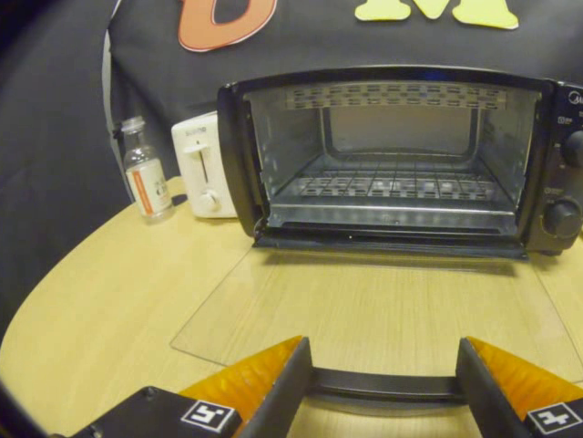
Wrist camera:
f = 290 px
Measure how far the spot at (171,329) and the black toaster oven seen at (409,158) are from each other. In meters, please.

around 0.41 m

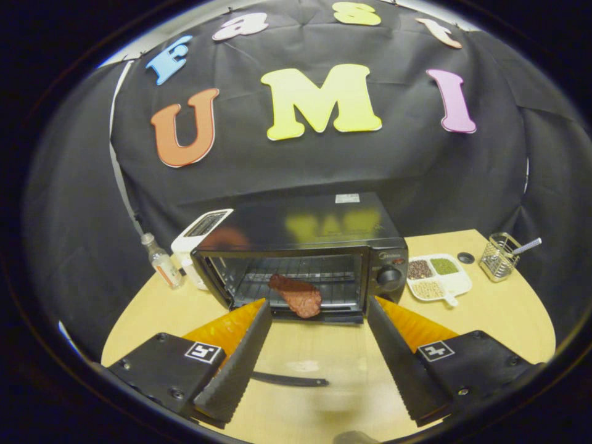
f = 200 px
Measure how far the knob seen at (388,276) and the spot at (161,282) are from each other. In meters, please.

around 0.67 m

